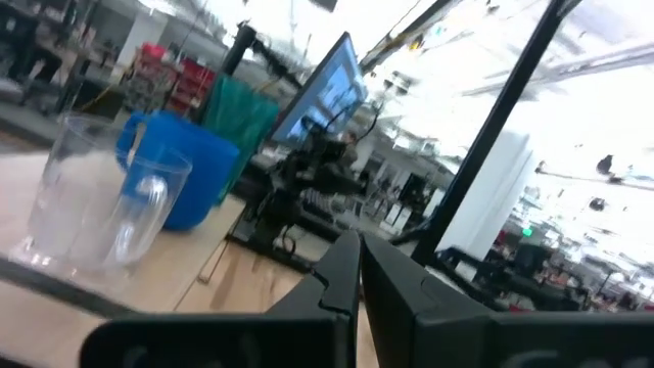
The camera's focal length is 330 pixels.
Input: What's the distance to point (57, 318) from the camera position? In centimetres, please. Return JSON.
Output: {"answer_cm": 17.7}
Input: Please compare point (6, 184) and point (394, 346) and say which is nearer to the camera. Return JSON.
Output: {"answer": "point (394, 346)"}
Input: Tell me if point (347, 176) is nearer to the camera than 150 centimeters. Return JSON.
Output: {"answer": true}
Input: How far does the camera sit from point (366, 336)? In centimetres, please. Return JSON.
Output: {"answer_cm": 58.3}
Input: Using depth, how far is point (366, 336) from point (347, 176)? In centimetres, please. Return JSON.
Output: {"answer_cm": 28.6}
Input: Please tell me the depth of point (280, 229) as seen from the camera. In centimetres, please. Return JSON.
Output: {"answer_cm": 81.4}
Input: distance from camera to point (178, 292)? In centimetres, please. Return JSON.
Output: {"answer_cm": 24.8}
